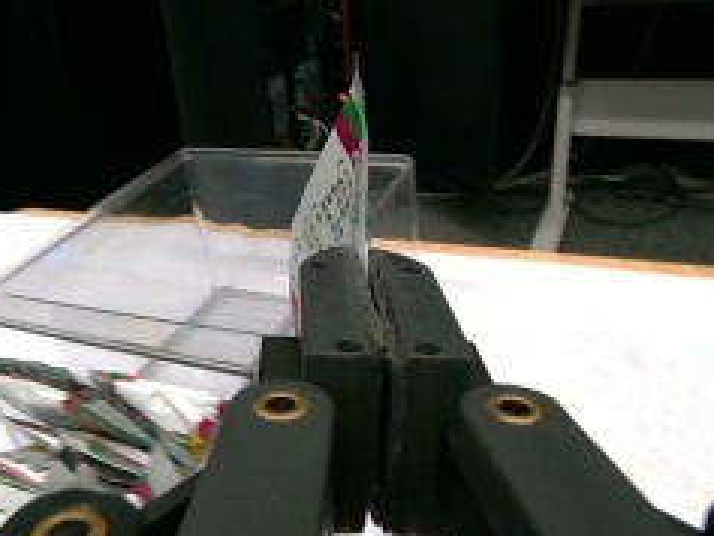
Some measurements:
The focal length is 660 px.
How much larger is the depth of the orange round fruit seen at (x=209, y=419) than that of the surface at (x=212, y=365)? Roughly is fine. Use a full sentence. I can't tell, because I don't see any orange round fruit.
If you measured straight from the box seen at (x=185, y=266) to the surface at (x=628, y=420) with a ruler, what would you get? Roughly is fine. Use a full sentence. The distance of the box seen at (x=185, y=266) from the surface at (x=628, y=420) is about 28 cm.
